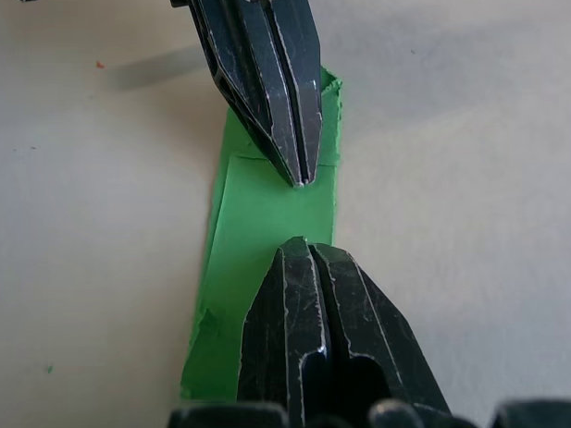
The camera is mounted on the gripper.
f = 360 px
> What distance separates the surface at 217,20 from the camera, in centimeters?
9.8 cm
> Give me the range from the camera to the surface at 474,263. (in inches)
4.1 in
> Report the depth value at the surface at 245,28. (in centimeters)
9.8 cm
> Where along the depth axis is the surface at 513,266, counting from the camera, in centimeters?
10.4 cm
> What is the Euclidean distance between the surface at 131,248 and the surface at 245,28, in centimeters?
7.2 cm
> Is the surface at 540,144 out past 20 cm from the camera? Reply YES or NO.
NO
